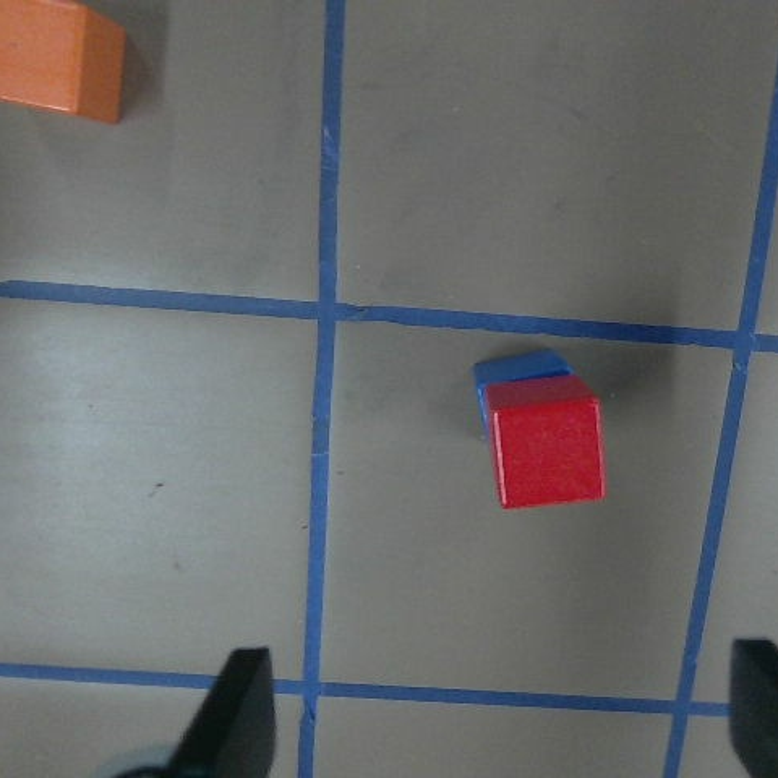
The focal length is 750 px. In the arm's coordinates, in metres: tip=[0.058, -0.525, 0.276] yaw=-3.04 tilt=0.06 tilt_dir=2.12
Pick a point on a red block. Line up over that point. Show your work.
Red block: at (543, 420)
Going straight down, the gripper lands at: (452, 414)
Offset right in the image ≈ 0.037 m
Offset up in the image ≈ 0.015 m
Image right, in the arm's axes = (cos(yaw), sin(yaw)) = (cos(-3.04), sin(-3.04)) = (-0.995, -0.101)
Image up, in the arm's axes = (-sin(yaw), cos(yaw)) = (0.101, -0.995)
Move = offset right · image right + offset up · image up = 0.037 · (-0.995, -0.101) + 0.015 · (0.101, -0.995) = (-0.035, -0.019) m
New position = tip + move = (0.058, -0.525) + (-0.035, -0.019) = (0.023, -0.544) m
Distance to move = √((-0.035)² + (-0.019)²) = 0.040 m
Lined up before moving (within 0.02 m)? 0.040 ≥ 0.02, so no
